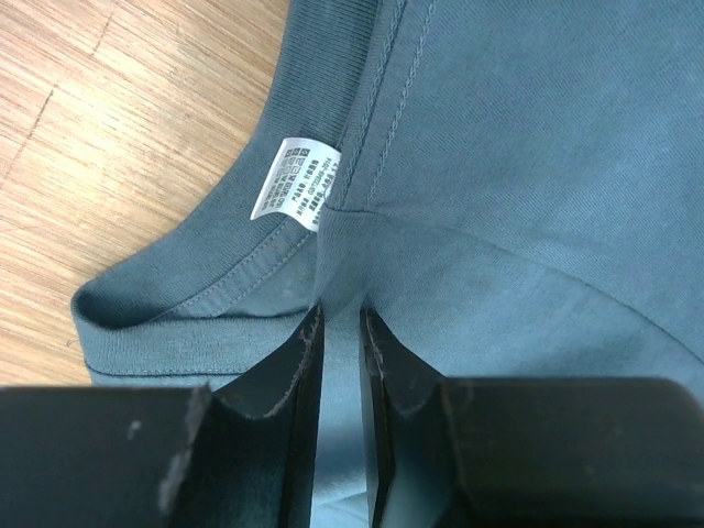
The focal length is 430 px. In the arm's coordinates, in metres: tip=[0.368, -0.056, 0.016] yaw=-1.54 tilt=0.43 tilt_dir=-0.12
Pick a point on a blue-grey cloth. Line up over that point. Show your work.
Blue-grey cloth: at (514, 211)
Going straight down, the gripper lands at: (342, 311)
Gap right in the picture ≈ 0.056 m
Gap up in the picture ≈ 0.036 m
Picture right, in the arm's axes = (cos(yaw), sin(yaw)) = (cos(-1.54), sin(-1.54)) = (0.031, -1.000)
Picture up, in the arm's axes = (-sin(yaw), cos(yaw)) = (1.000, 0.031)
Move = gap right · picture right + gap up · picture up = 0.056 · (0.031, -1.000) + 0.036 · (1.000, 0.031) = (0.038, -0.055) m
New position = tip + move = (0.368, -0.056) + (0.038, -0.055) = (0.406, -0.111) m
Distance to move = √(0.038² + (-0.055)²) = 0.067 m
Lined up before the move (within 0.02 m)? 0.067 ≥ 0.02, so no
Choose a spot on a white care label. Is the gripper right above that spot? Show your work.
White care label: at (304, 167)
Going straight down, the gripper lands at: (342, 311)
Gap right in the picture ≈ -0.011 m
Gap up in the picture ≈ 0.051 m
Picture right, in the arm's axes = (cos(yaw), sin(yaw)) = (cos(-1.54), sin(-1.54)) = (0.031, -1.000)
Picture up, in the arm's axes = (-sin(yaw), cos(yaw)) = (1.000, 0.031)
Move = gap right · picture right + gap up · picture up = -0.011 · (0.031, -1.000) + 0.051 · (1.000, 0.031) = (0.051, 0.013) m
New position = tip + move = (0.368, -0.056) + (0.051, 0.013) = (0.419, -0.043) m
Distance to move = √(0.051² + 0.013²) = 0.053 m
Lined up (within 0.02 m)? 0.053 ≥ 0.02, so no
